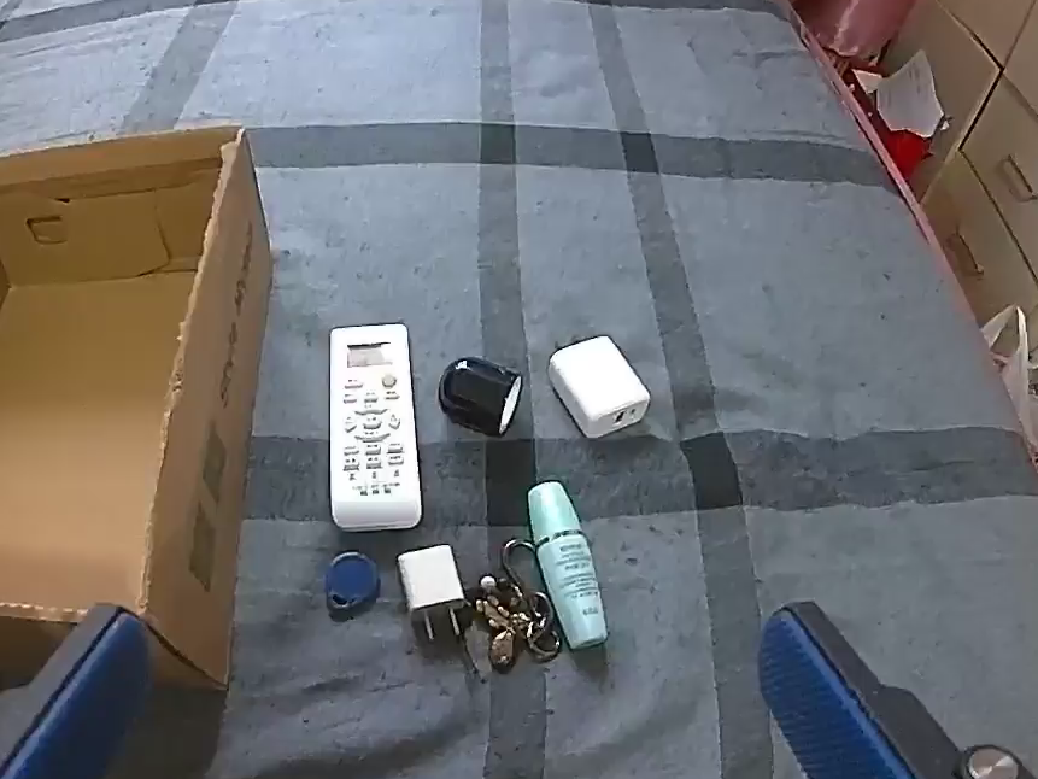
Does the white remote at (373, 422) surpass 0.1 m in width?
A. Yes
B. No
B
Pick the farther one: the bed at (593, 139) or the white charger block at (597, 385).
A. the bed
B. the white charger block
A
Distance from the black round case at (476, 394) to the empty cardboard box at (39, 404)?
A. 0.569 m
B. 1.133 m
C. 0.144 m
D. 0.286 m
D
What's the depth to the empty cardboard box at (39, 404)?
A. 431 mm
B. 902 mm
A
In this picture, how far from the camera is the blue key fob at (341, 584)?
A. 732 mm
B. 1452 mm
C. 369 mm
C
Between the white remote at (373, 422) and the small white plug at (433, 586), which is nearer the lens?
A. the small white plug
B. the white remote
A
